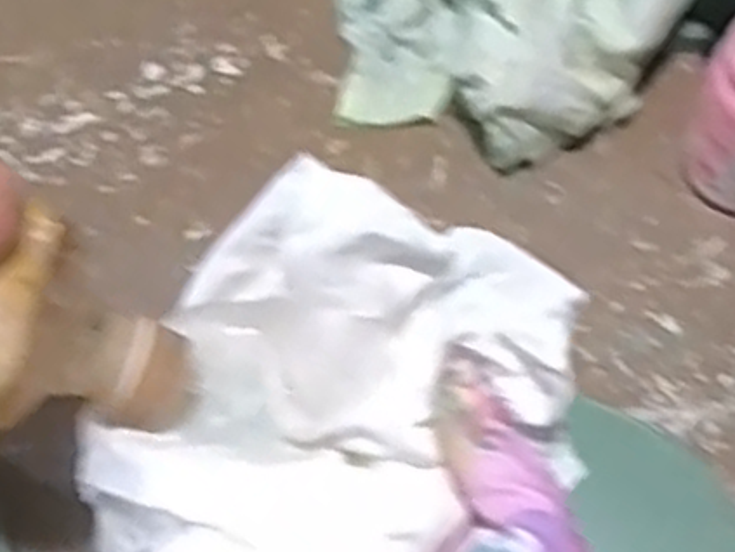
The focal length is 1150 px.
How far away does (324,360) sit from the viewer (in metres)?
0.349

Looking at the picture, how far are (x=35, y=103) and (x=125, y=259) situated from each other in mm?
99

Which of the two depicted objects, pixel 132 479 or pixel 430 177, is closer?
pixel 132 479

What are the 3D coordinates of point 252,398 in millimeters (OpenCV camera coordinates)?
(-36, 38, 361)

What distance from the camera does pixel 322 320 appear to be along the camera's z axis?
0.351 metres

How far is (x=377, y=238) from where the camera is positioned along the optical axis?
32.9 centimetres

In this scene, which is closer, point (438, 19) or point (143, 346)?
point (143, 346)

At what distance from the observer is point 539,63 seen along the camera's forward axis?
0.479 m

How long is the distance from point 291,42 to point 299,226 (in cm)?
21.9

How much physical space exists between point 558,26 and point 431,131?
0.074 m

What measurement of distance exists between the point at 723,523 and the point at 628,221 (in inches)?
5.30

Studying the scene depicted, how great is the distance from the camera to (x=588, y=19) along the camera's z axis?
1.568ft

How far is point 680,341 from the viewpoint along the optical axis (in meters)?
0.470

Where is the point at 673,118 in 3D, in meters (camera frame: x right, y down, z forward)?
(0.135, -0.069, 0.512)

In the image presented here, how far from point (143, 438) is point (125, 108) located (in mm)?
224

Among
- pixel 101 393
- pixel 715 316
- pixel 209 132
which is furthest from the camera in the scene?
pixel 209 132

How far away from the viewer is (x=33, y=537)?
1.447 feet

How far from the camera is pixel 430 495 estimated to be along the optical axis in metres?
0.330

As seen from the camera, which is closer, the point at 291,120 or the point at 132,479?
the point at 132,479

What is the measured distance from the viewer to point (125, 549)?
362mm

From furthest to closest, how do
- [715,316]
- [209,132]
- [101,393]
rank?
[209,132] → [715,316] → [101,393]

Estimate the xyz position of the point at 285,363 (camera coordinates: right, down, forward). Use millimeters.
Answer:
(-25, 27, 357)

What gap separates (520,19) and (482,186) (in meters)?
0.072
